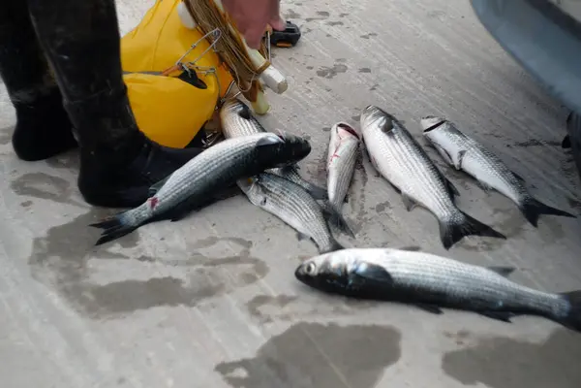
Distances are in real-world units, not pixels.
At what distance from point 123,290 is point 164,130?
858 mm

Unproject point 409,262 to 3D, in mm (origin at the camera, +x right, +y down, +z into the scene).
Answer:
(422, 243, 2240)

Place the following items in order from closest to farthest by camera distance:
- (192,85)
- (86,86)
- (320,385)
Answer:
(320,385) → (86,86) → (192,85)

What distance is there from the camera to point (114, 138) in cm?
254

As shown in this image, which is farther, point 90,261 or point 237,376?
point 90,261

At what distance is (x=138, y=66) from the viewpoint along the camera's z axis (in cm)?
301

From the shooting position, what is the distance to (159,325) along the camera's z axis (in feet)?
7.06

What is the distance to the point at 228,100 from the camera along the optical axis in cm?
316

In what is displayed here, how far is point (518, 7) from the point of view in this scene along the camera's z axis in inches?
96.0

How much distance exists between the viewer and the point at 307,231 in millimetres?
2533

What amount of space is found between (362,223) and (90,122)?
117 centimetres

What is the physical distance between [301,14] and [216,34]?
146cm

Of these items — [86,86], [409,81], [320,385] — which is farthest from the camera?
[409,81]

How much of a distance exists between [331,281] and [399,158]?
2.77 feet

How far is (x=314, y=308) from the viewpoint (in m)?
2.23

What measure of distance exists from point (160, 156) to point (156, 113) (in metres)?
0.21

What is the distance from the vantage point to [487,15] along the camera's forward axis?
2.62m

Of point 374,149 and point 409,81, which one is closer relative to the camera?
point 374,149

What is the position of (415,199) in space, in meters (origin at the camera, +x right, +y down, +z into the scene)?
(0.54, 0.02, 2.72)

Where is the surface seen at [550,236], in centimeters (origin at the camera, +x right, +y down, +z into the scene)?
(106, 17, 256)

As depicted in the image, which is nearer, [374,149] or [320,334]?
[320,334]

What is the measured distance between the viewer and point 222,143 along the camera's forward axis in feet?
8.80

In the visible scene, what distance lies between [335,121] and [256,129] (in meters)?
0.50
